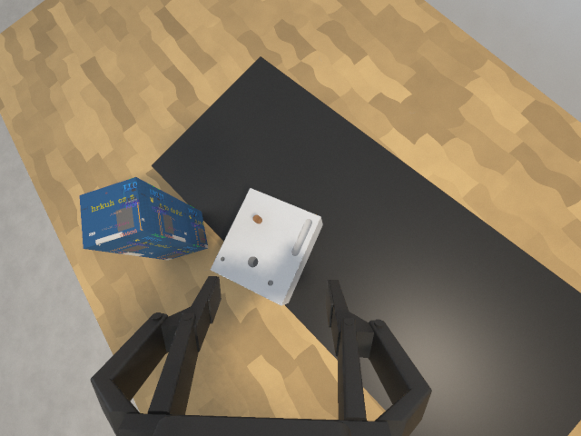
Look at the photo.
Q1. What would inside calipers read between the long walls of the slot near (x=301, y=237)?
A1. 0.8 cm

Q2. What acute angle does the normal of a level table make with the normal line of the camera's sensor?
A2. 16°

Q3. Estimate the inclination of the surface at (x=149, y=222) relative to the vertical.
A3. 0°

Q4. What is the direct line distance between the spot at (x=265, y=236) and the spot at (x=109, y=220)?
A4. 13.5 cm

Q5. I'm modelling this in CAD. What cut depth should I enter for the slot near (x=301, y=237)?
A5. 0.6 cm

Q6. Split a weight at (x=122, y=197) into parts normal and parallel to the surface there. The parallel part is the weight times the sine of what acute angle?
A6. 0°

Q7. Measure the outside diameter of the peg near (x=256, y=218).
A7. 0.8 cm

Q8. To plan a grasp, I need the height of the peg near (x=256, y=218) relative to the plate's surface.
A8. 1.0 cm

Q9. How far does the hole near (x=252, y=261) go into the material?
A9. 2.0 cm

